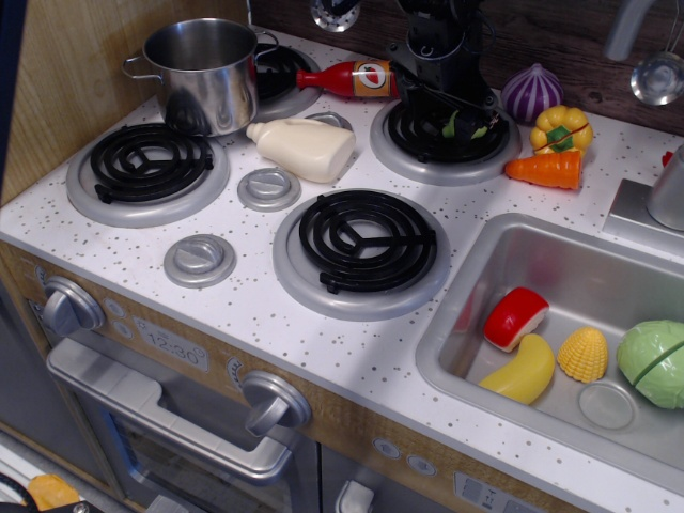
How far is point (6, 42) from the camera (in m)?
0.158
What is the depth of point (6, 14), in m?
0.156
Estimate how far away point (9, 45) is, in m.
0.159
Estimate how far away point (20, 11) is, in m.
0.159
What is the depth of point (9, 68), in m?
0.161
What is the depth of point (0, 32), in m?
0.156
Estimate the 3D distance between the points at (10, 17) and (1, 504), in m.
0.201
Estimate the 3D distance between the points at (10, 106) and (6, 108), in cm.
0.1
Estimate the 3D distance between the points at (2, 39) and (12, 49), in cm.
0.4
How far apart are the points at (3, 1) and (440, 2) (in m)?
0.298
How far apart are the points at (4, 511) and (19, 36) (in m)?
0.196
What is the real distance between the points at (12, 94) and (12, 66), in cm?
0.7
